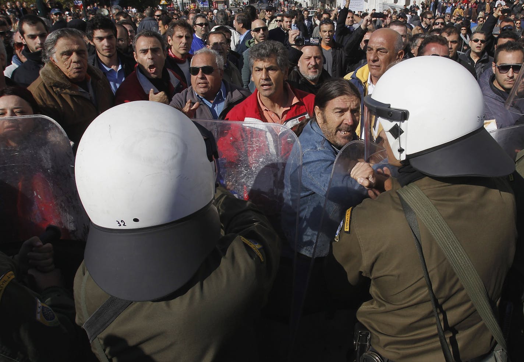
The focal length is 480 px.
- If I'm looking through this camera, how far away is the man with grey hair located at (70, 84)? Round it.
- The camera is 81 inches from the man with grey hair located at (70, 84).
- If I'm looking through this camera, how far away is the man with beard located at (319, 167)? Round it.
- The camera is 58 inches from the man with beard located at (319, 167).
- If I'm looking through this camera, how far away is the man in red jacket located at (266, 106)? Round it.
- The camera is 89 inches from the man in red jacket located at (266, 106).
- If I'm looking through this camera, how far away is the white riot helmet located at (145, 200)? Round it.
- The camera is 39 inches from the white riot helmet located at (145, 200).
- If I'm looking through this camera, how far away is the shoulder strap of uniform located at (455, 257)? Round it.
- The camera is 42 inches from the shoulder strap of uniform located at (455, 257).
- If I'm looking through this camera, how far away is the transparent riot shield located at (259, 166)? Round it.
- The camera is 58 inches from the transparent riot shield located at (259, 166).
